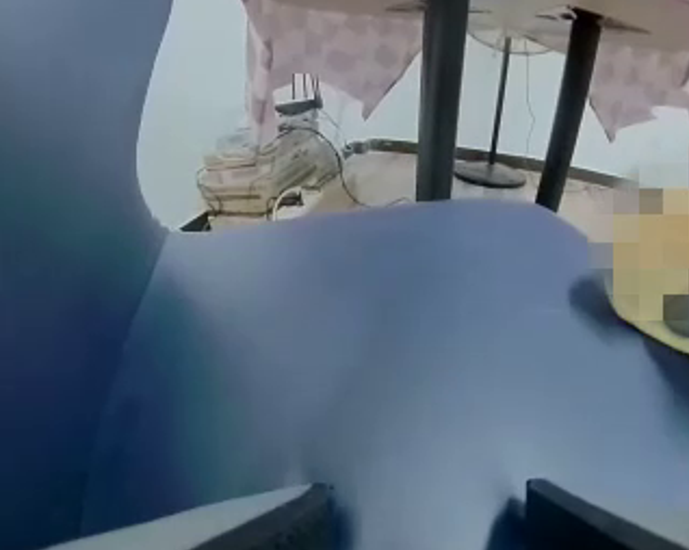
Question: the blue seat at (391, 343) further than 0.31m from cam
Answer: No.

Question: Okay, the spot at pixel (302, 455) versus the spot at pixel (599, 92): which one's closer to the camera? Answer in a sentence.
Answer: The spot at pixel (302, 455) is closer.

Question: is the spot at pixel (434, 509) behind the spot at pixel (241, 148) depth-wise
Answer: No.

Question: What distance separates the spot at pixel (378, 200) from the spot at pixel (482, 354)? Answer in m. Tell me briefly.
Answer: roughly 1.421m

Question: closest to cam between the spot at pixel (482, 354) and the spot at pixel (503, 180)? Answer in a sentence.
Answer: The spot at pixel (482, 354) is closest.

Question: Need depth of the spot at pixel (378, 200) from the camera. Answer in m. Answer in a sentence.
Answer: It's 1.520m away.

